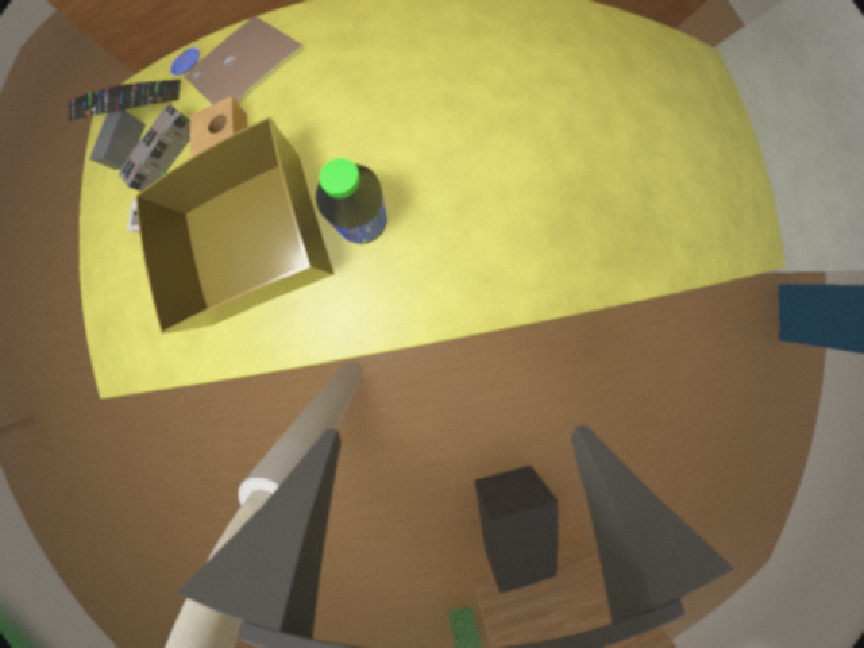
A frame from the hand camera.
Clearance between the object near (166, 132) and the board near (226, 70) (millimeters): 38
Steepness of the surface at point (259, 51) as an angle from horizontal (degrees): 0
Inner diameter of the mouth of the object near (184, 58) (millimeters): 54
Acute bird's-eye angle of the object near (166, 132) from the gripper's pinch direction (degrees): 50
